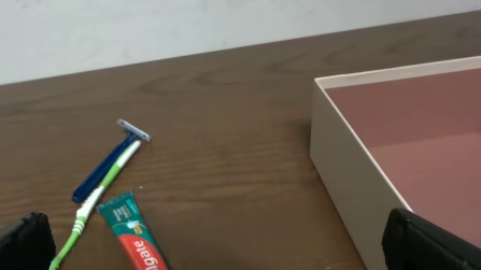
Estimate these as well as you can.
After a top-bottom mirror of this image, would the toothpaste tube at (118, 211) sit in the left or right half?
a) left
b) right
a
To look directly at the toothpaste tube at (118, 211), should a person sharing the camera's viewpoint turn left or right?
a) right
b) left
b
